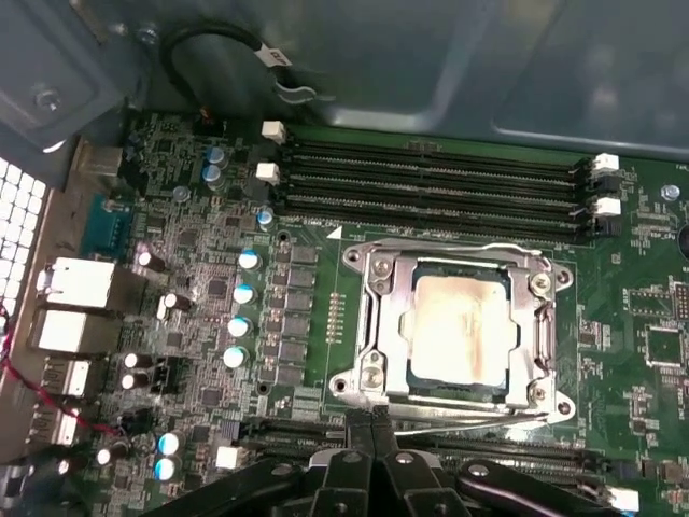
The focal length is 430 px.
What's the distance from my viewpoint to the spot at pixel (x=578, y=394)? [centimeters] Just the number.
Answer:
17.9
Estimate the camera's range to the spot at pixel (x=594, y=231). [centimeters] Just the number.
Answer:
18.1
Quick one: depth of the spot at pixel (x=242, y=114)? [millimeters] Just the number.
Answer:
203
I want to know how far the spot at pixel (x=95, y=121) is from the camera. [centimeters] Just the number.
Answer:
17.6
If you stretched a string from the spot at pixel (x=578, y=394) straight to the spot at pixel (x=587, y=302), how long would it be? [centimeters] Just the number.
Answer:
4.0
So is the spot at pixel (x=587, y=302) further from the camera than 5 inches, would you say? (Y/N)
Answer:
Y
